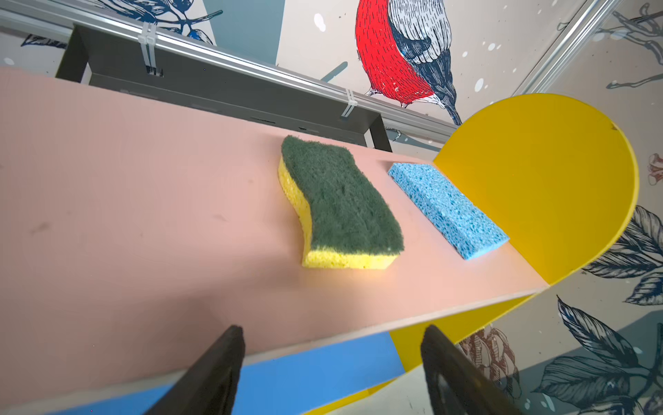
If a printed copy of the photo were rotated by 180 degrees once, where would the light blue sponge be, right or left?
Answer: left
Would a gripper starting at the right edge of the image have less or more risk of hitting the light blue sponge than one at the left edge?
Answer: more
